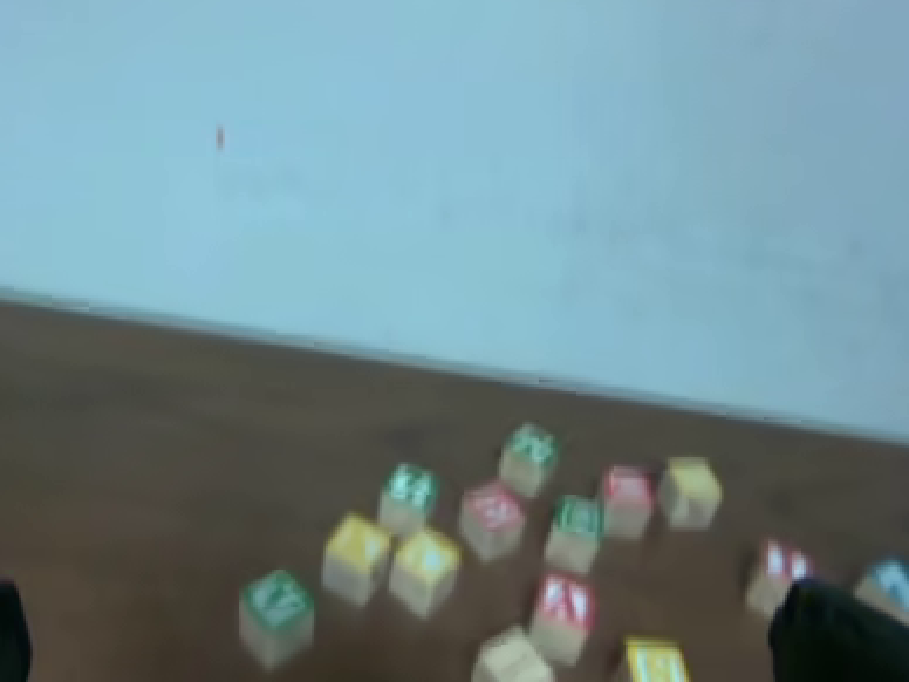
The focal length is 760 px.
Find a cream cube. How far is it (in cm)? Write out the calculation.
Location: (359, 544)
Endpoints: (338, 595), (372, 525)
Size in pixels = √((372 − 338)² + (595 − 525)²) = 78 px
Physical size ≈ 4.5 cm
Distance = focal length × physical size ÷ size in pixels = 760 × 4.5 ÷ 78 = 43.8 cm
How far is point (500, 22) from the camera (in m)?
0.51
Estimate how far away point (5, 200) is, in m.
0.62
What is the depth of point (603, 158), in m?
0.55
